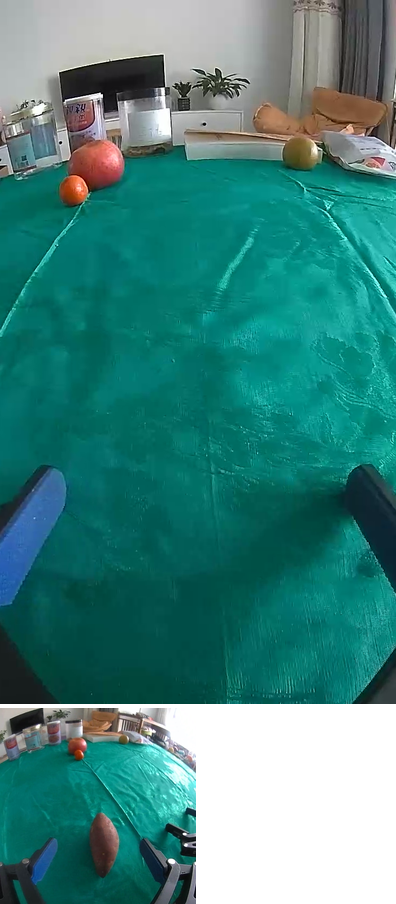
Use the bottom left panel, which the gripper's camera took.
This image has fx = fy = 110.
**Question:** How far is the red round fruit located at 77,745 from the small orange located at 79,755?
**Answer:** The distance of the red round fruit located at 77,745 from the small orange located at 79,755 is about 45 mm.

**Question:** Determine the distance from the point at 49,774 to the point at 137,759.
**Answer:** The distance separating the point at 49,774 and the point at 137,759 is roughly 316 mm.

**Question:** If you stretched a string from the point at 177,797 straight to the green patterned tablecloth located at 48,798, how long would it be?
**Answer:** The straight-line distance between the point at 177,797 and the green patterned tablecloth located at 48,798 is 335 mm.

